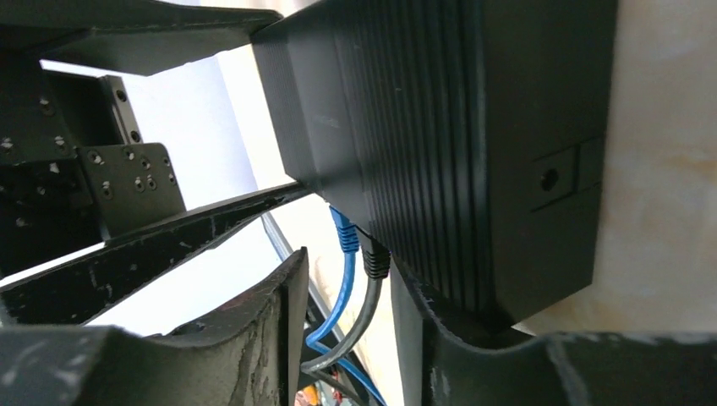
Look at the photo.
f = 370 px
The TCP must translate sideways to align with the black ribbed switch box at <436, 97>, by 1.7 centimeters to the right.
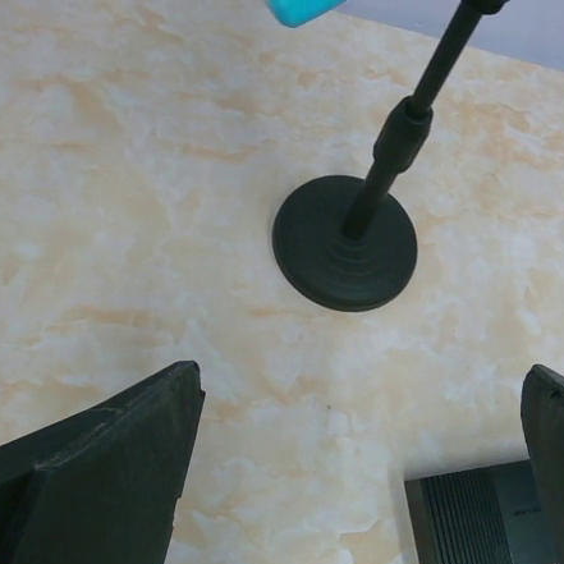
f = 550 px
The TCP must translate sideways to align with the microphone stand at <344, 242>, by 0.8 centimeters to the left.
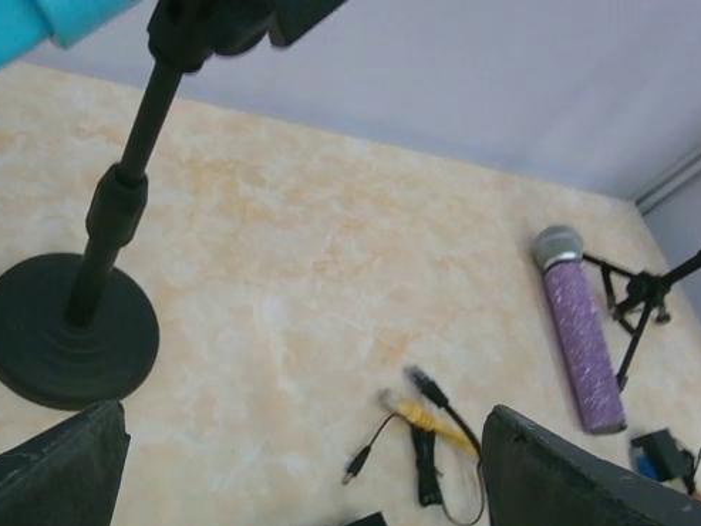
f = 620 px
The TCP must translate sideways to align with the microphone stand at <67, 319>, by 14.1 centimeters to the left.
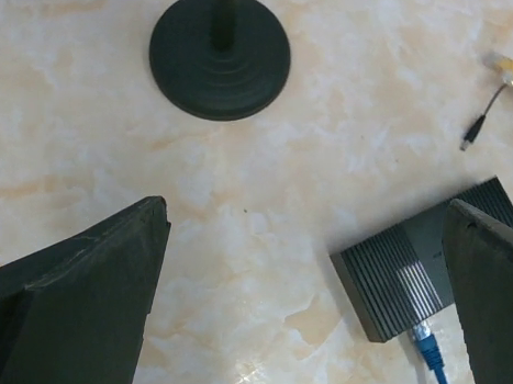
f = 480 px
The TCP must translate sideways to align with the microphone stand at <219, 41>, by 5.9 centimeters to the left.
